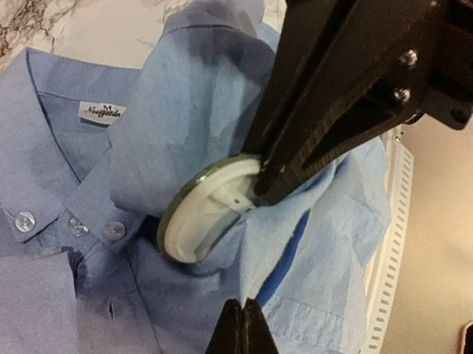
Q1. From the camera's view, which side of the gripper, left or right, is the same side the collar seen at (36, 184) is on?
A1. left

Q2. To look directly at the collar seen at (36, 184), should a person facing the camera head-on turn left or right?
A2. right

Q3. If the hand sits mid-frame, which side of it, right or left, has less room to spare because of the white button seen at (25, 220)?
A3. left

